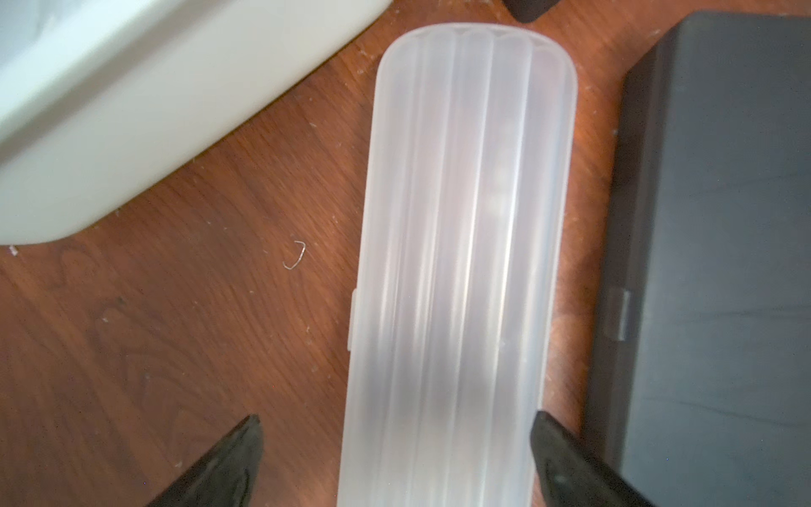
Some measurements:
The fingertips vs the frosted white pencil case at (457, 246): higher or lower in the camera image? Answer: lower
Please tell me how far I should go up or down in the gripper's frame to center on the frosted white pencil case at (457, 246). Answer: 1.6 inches up
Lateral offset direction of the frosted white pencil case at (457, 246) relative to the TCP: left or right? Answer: right
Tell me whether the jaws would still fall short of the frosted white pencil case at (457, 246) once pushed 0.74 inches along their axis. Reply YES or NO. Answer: YES
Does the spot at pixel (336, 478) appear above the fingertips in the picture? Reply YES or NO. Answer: NO
